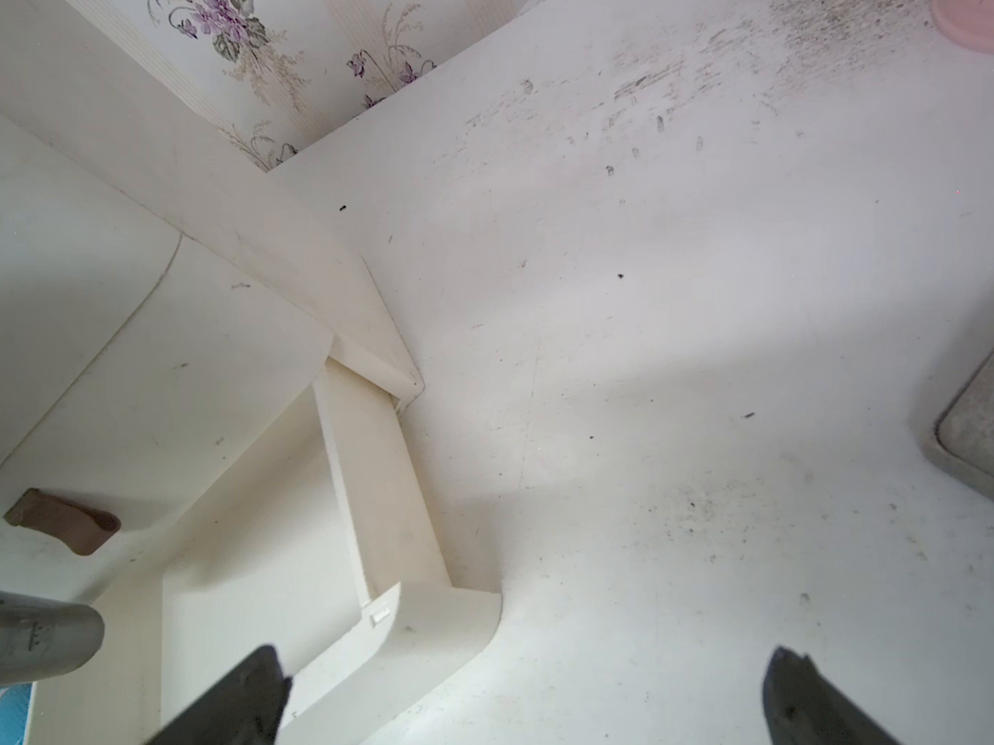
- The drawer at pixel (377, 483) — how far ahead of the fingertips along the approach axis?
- 127 millimeters
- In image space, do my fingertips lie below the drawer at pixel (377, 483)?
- yep
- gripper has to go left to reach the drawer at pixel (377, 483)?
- yep
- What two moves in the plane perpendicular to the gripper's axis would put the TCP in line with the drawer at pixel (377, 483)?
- 69 millimeters to the left, 47 millimeters down
